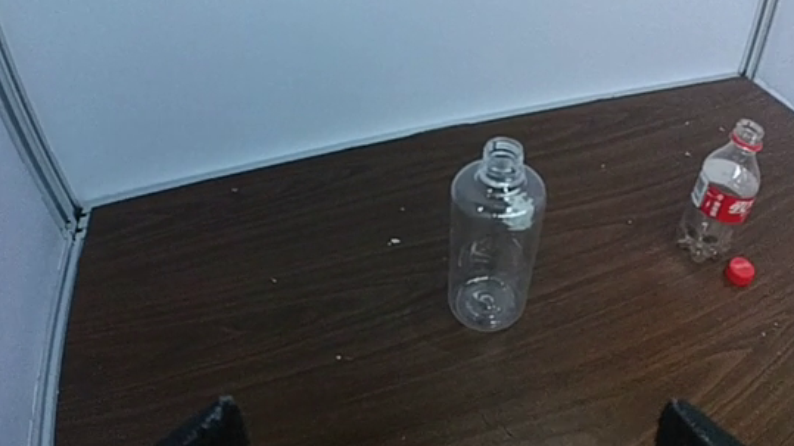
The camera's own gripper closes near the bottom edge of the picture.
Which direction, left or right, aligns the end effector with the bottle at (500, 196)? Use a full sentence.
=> Relative to the gripper, the bottle at (500, 196) is on the right.
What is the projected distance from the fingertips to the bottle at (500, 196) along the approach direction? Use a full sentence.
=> In the gripper's forward direction, the gap from the tips to the bottle at (500, 196) measures 0.234 m.
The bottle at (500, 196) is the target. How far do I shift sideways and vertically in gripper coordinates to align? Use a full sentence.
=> In the tool frame, pointing the fingers straight at the bottle at (500, 196) calls for a shift of 0.033 m right and 0.061 m down.
